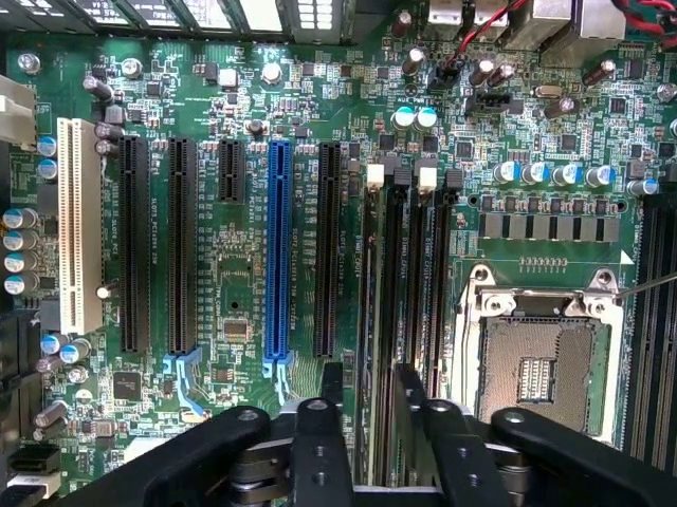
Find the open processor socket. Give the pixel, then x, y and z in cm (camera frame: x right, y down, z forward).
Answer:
(538, 364), at (9.0, 4.8, 18.6)

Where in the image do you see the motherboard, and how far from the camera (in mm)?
(243,105), 176 mm

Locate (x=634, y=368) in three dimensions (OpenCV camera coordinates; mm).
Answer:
(135, 50, 187)

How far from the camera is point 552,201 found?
0.18 metres

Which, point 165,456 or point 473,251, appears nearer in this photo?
point 165,456

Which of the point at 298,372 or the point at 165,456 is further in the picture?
the point at 298,372

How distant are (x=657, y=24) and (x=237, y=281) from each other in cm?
20.7

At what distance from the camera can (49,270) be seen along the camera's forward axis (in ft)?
0.58

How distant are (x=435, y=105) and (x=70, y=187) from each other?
0.502 ft

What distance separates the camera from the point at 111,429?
18.4 cm

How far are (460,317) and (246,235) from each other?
100mm

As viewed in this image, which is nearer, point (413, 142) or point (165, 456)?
point (165, 456)

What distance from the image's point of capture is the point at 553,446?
9.0 cm

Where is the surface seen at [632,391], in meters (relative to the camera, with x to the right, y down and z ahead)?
(0.135, 0.061, 0.189)

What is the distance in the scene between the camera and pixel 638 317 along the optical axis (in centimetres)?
18.6

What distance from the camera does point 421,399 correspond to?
11.9cm

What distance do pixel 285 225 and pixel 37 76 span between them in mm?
121

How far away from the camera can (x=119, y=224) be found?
175 mm

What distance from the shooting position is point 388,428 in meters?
0.18
